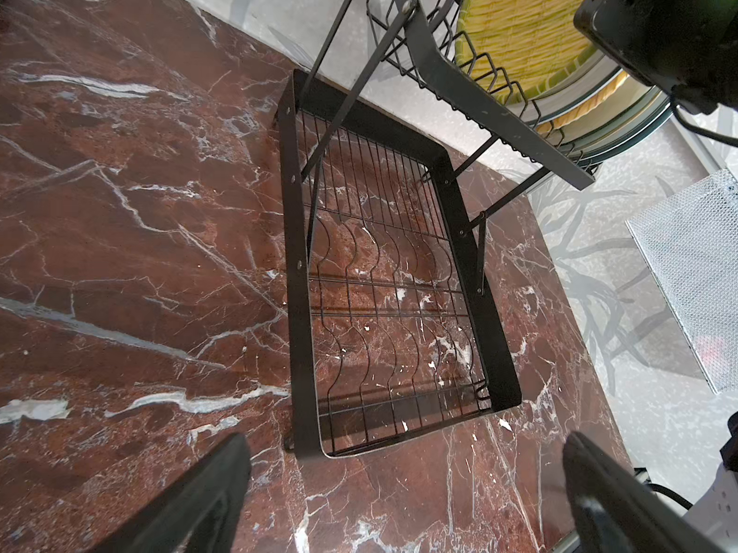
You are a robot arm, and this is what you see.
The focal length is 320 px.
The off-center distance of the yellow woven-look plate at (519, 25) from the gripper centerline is 104 mm right.
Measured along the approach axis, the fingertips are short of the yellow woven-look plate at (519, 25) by 290 mm.
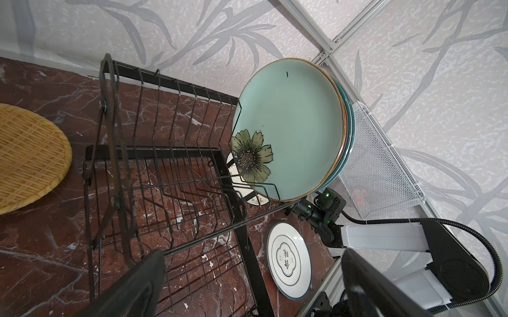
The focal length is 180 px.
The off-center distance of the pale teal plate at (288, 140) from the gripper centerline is 55 mm right.
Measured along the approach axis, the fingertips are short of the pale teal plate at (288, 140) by 196 mm.
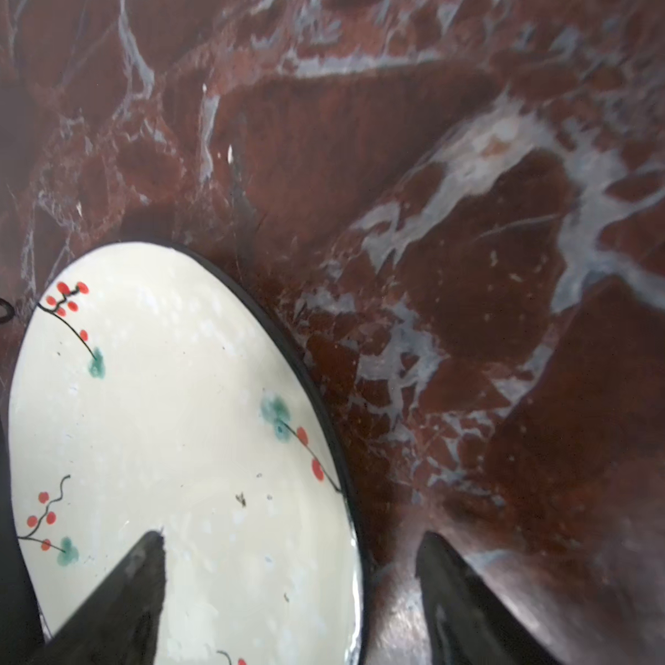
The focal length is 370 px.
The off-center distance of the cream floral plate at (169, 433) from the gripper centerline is 51 mm left.
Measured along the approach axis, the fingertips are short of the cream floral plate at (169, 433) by 59 mm.
